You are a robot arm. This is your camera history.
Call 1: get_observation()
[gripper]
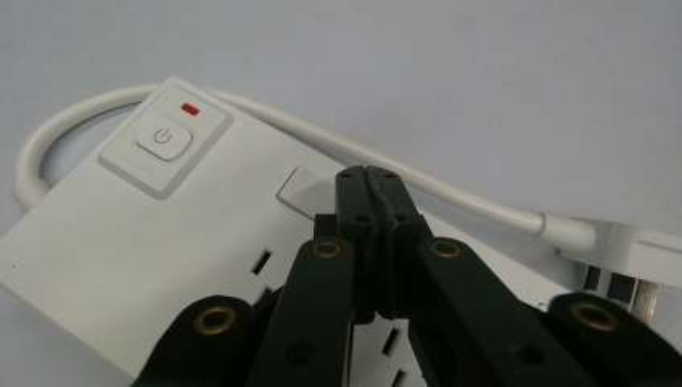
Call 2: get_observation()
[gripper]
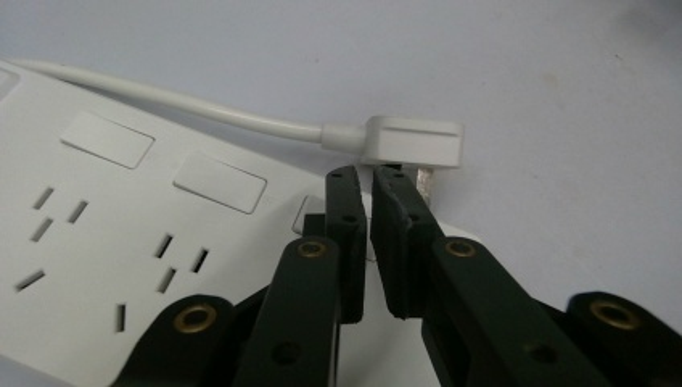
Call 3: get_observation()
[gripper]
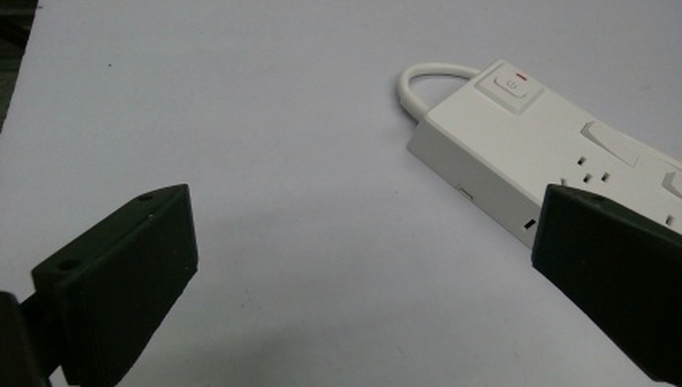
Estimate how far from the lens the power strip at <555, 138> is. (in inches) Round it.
roughly 7 inches
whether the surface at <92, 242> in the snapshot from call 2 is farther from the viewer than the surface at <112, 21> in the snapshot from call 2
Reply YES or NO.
NO
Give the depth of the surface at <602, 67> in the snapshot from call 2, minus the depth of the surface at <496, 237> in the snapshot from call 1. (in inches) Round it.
2 inches
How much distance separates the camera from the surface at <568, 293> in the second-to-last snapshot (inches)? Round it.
roughly 6 inches
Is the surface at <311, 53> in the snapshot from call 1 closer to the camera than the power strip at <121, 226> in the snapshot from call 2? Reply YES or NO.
NO
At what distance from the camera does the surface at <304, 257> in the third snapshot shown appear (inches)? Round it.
roughly 6 inches
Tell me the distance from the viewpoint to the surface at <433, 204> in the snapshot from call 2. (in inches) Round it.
roughly 6 inches
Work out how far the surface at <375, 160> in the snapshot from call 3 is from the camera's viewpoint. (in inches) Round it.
roughly 7 inches
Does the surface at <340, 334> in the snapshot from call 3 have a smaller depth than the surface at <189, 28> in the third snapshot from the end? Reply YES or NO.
YES
